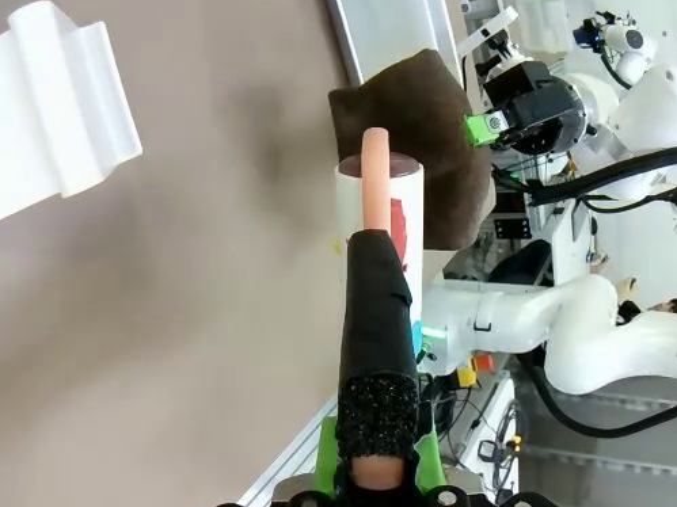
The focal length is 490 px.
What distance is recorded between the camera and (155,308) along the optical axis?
1.193 feet

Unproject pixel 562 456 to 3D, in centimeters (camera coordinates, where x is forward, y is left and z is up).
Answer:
(280.9, -148.7, -131.1)

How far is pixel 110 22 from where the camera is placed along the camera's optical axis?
319mm

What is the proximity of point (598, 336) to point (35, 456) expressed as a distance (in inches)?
30.79

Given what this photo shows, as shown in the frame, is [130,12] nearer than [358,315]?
No

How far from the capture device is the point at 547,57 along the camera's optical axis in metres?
1.920

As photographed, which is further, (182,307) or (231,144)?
(231,144)

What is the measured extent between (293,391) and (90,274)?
0.254m

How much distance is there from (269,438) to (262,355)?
0.088 meters

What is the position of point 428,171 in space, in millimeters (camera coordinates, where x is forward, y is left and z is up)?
(381, -70, 66)

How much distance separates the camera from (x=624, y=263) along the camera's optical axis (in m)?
3.316

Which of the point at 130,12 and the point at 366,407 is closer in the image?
the point at 366,407

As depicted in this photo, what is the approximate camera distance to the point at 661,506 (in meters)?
2.218

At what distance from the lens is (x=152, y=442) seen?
357 mm

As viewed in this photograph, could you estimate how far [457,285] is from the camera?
0.964 m

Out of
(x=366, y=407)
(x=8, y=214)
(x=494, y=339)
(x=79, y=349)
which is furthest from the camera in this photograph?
(x=494, y=339)

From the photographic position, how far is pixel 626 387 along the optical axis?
3.115 meters

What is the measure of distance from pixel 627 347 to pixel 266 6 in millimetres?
730

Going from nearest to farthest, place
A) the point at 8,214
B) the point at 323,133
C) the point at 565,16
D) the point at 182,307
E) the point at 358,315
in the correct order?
the point at 358,315 → the point at 8,214 → the point at 182,307 → the point at 323,133 → the point at 565,16

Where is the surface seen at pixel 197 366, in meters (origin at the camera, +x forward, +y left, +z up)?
(0.396, 0.120, -0.094)

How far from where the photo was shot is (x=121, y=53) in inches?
12.97

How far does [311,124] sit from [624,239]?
348.2cm

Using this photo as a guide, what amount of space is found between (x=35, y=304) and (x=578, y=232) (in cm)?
240.7
